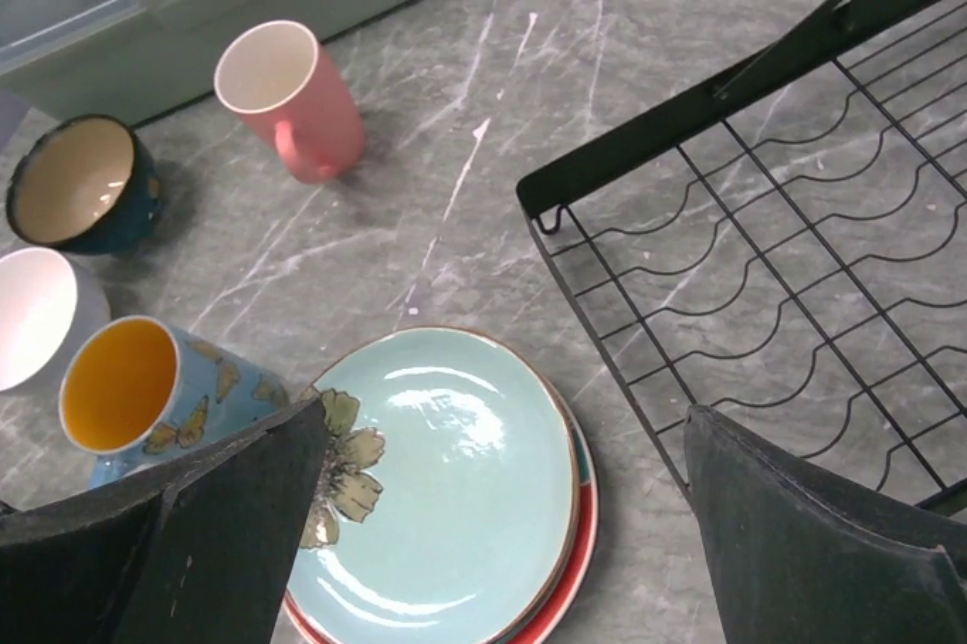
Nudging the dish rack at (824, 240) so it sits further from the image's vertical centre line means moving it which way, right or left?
right
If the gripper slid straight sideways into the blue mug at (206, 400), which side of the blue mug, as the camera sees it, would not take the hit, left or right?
left
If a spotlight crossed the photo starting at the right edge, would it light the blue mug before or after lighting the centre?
after
